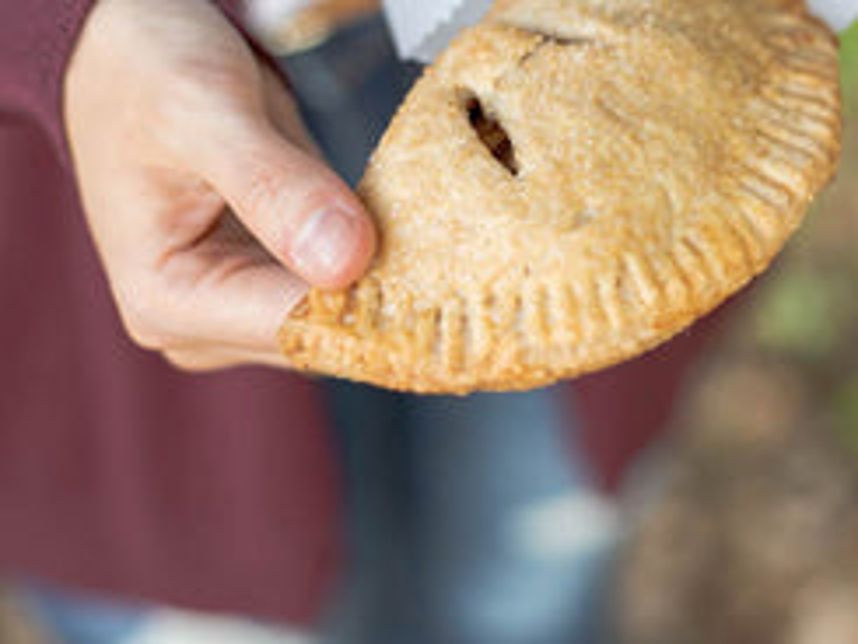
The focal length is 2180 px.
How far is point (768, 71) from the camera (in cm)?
53.6
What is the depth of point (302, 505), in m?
0.686
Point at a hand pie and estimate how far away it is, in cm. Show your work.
Position in the image: (583, 173)
Edges: (309, 369), (800, 5)
Size in pixels = sqrt((800 - 309)**2 + (369 - 5)**2) = 611 px
True size ~ 14.2 cm
Depth = focal length * true size / size in pixels = 2180 * 14.2 / 611 = 50.7 cm
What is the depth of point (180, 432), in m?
0.670
